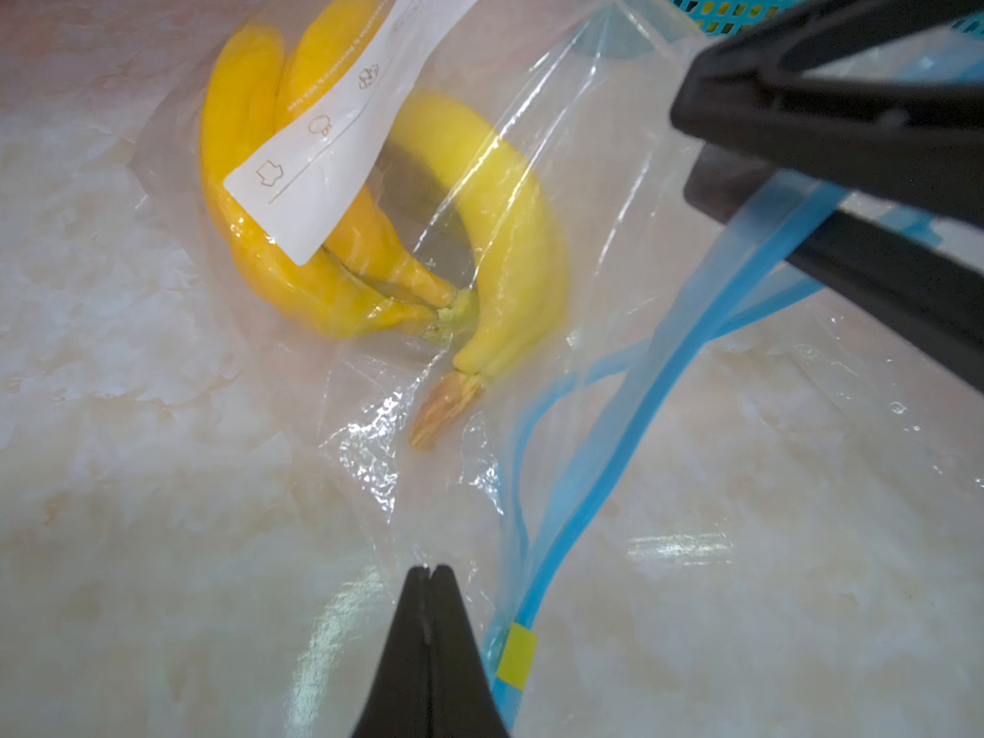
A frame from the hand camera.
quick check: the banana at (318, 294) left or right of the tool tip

Hmm, left.

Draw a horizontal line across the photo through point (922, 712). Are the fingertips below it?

Nope.

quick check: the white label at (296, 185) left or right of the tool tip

Hmm, left.

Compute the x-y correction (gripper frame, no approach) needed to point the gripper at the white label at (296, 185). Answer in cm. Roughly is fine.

Shift 5 cm to the left and 6 cm up.

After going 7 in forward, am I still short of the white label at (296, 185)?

Nope.

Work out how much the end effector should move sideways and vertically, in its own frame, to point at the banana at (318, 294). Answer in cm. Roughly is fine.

Aligning the claw with the banana at (318, 294) in the gripper frame takes 5 cm to the left and 2 cm up.

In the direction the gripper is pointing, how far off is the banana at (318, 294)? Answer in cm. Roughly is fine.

Approximately 10 cm.

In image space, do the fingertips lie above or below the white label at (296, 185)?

In the picture, the fingertips are below the white label at (296, 185).

